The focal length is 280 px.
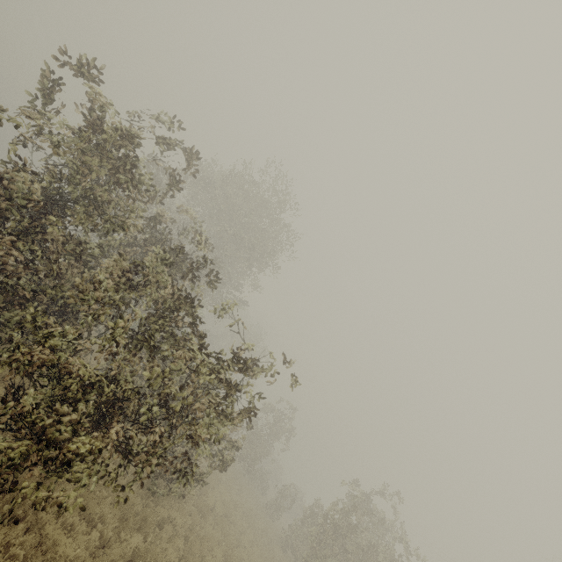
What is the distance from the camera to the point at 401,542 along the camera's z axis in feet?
47.7

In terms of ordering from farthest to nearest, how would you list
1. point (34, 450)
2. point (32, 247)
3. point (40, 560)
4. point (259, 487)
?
1. point (259, 487)
2. point (32, 247)
3. point (40, 560)
4. point (34, 450)

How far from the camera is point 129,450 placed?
5.34 m

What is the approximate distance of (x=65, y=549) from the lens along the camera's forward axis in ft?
17.2

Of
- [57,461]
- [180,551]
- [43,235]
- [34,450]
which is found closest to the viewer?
[57,461]

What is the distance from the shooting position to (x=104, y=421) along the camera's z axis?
19.0 ft

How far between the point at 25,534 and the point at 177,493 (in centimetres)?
517

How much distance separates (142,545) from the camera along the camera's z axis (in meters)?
7.52

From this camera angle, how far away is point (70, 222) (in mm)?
6598

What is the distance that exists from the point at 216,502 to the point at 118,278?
15.1 meters

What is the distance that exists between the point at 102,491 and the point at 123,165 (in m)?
8.83

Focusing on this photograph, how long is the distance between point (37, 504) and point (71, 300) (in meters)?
2.96

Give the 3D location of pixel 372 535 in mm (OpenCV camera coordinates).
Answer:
(5046, 13980, 15453)

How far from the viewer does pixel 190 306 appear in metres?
6.30

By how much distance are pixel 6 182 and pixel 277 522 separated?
29.1 metres

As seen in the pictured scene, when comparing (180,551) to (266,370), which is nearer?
(266,370)

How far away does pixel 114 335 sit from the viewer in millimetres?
4797

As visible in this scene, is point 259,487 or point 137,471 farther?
point 259,487

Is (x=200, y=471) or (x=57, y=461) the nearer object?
(x=57, y=461)

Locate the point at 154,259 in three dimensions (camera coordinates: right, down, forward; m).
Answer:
(-2.70, -0.46, 5.97)

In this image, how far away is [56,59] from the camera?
597 cm

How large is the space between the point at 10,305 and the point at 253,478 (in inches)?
1048
